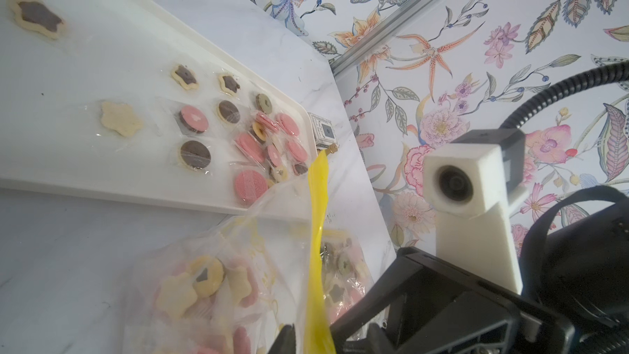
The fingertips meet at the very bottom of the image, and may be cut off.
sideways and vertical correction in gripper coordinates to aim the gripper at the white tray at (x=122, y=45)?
Left 0.214 meters, up 0.115 meters

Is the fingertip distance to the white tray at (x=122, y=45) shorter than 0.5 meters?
Yes

